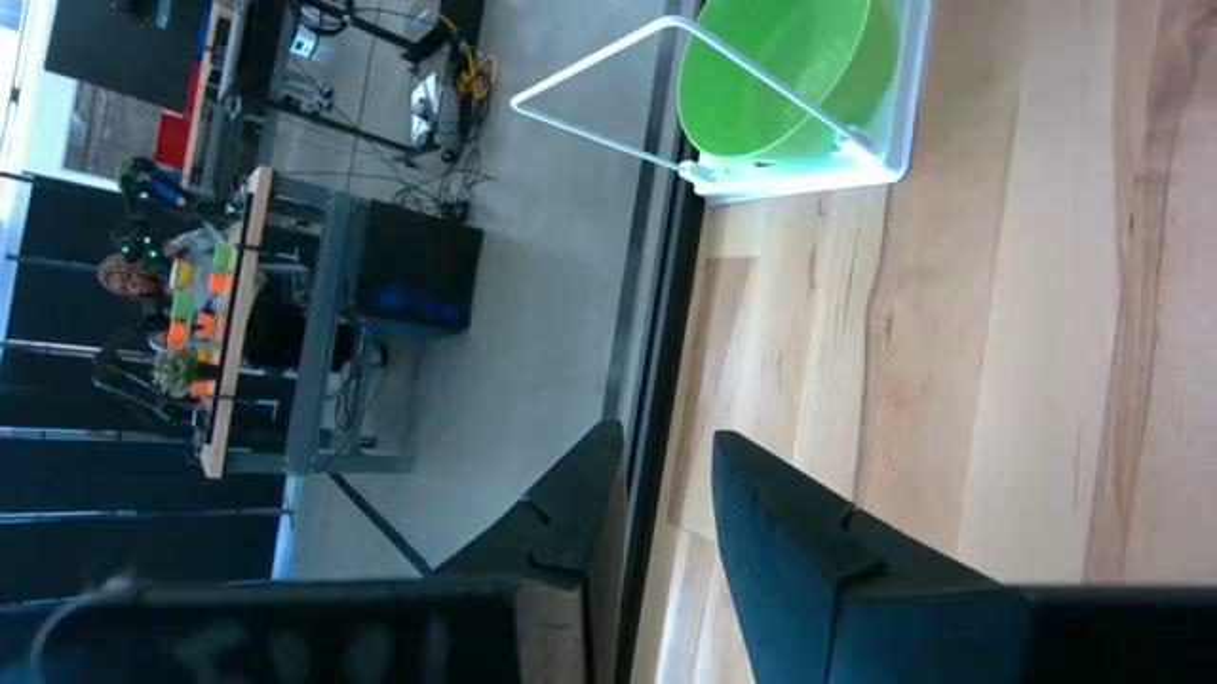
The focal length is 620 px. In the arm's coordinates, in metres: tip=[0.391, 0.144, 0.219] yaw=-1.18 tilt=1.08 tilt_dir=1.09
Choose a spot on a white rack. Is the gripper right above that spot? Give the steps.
White rack: pixel (868, 158)
Spot straight below the gripper: (1065, 533)
Gap right in the image ~ -0.030 m
Gap up in the image ~ 0.178 m
Image right, in the arm's axes = (cos(yaw), sin(yaw)) = (cos(-1.18), sin(-1.18)) = (0.381, -0.925)
Image up, in the arm's axes = (-sin(yaw), cos(yaw)) = (0.925, 0.381)
Move = gap right * image right + gap up * image up = -0.030 * (0.381, -0.925) + 0.178 * (0.925, 0.381) = (0.153, 0.096) m
Goal = tip + move = (0.391, 0.144) + (0.153, 0.096) = (0.544, 0.240) m
Length of the move = sqrt(0.153**2 + 0.096**2) = 0.181 m
Lined up (within 0.02 m)? 0.181 >= 0.02, so no
